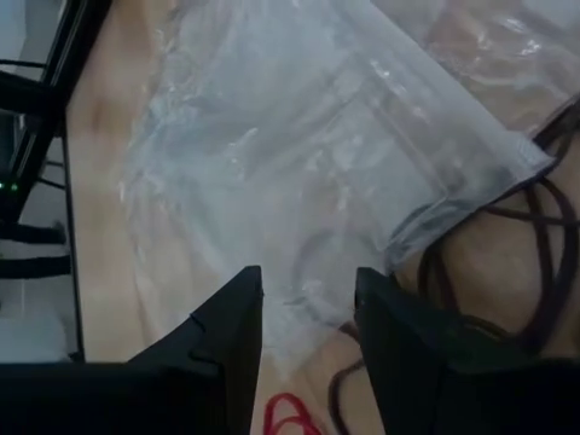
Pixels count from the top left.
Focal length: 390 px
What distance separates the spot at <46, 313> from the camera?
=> Somewhere near 2611mm.
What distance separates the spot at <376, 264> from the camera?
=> Somewhere near 139mm.
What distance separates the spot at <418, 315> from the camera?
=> Somewhere near 75mm.
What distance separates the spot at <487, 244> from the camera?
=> Somewhere near 114mm.
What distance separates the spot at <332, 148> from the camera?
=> Somewhere near 157mm.
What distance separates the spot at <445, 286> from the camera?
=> Somewhere near 121mm.
